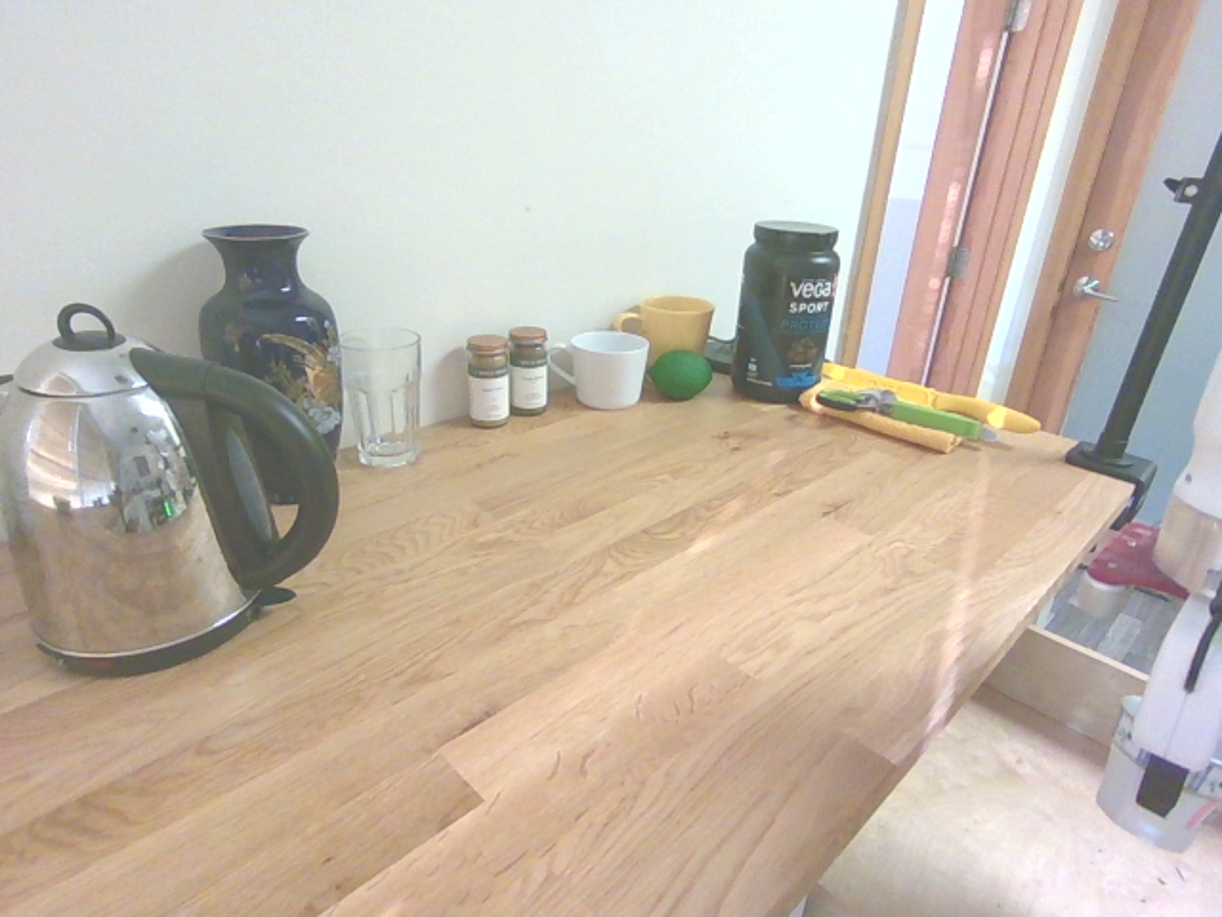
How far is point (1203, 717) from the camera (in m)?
0.387
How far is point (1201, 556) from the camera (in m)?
0.420
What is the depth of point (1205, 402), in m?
0.420
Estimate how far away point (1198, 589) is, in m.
0.424
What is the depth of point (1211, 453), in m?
0.414
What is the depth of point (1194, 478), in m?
0.427
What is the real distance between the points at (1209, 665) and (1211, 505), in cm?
8.9
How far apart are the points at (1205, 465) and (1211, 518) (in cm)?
3.0
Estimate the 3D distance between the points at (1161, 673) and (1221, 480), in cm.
11.1
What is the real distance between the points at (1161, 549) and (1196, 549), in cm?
2.8
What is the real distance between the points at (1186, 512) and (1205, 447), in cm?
3.9
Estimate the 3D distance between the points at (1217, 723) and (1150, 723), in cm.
3.0
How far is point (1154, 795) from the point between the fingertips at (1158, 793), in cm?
0.8
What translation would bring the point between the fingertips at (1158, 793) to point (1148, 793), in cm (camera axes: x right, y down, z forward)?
-0.8, -0.1, -0.3
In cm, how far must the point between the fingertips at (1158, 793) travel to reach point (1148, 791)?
1.0
